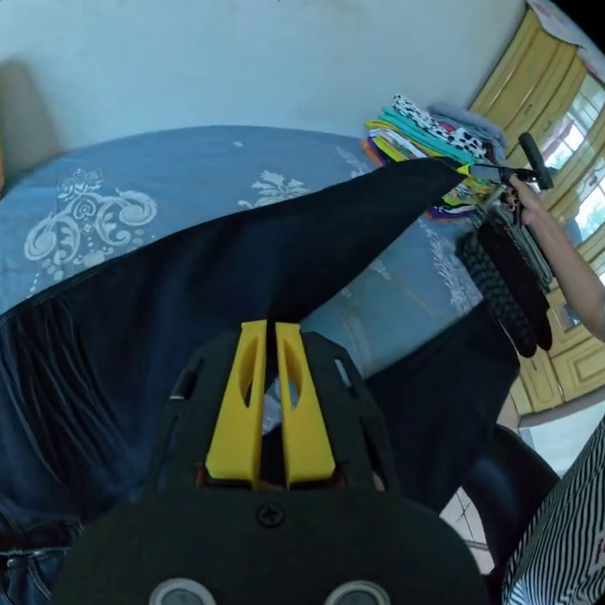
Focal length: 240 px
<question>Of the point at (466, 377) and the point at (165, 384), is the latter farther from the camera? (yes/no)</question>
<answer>no</answer>
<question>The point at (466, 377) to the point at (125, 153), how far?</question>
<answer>about 41.1 inches</answer>
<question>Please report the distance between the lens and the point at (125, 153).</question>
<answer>about 19.1 inches</answer>
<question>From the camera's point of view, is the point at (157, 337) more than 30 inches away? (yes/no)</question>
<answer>no</answer>
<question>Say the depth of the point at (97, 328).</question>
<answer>about 10.3 inches</answer>
